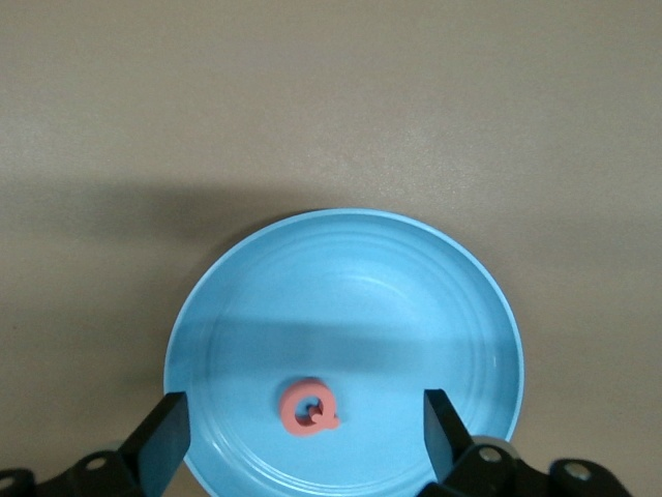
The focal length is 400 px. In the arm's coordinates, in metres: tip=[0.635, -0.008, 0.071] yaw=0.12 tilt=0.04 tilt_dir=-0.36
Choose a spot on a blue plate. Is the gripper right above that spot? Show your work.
Blue plate: at (414, 300)
Going straight down, the gripper lands at: (309, 336)
Error right in the image ~ 0.062 m
Error up in the image ~ 0.020 m
Image right, in the arm's axes = (cos(yaw), sin(yaw)) = (cos(0.12), sin(0.12)) = (0.993, 0.120)
Image up, in the arm's axes = (-sin(yaw), cos(yaw)) = (-0.120, 0.993)
Move = error right * image right + error up * image up = 0.062 * (0.993, 0.120) + 0.020 * (-0.120, 0.993) = (0.059, 0.027) m
New position = tip + move = (0.635, -0.008) + (0.059, 0.027) = (0.694, 0.019) m
Length of the move = sqrt(0.059**2 + 0.027**2) = 0.065 m
Lined up (within 0.02 m)? 0.065 >= 0.02, so no
